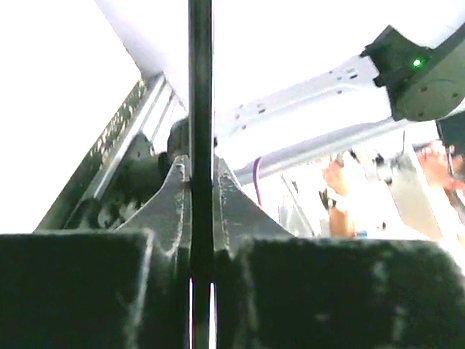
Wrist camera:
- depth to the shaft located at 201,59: 99 mm
